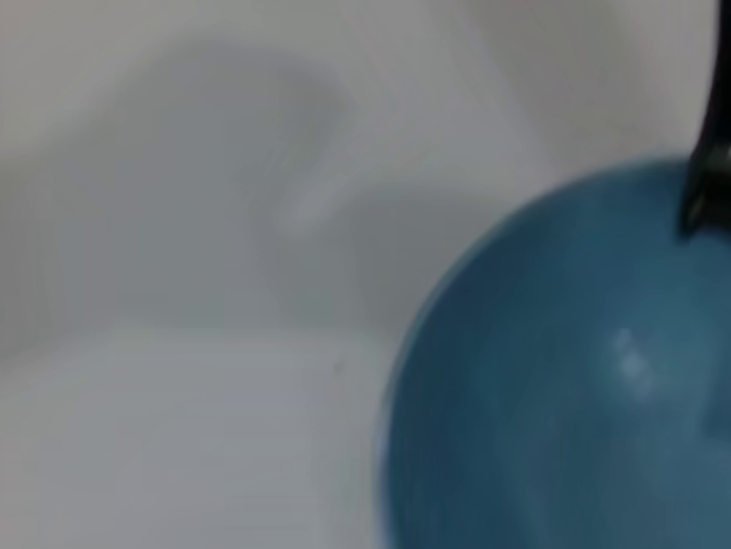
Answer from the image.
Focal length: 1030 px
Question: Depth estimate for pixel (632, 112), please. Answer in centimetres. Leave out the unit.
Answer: 42.8

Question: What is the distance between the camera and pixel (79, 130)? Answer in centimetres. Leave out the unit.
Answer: 40.6

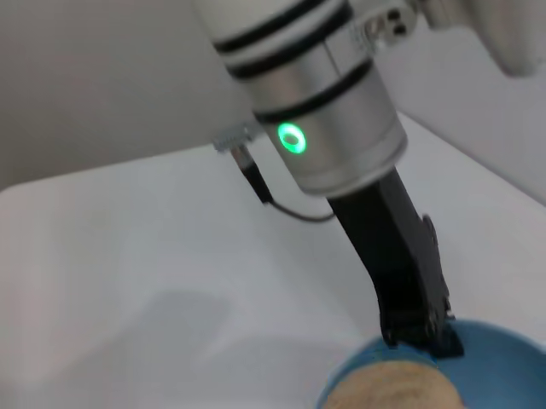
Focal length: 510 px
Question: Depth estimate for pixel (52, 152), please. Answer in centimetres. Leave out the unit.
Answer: 94.3

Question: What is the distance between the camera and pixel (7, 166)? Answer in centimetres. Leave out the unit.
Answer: 94.3

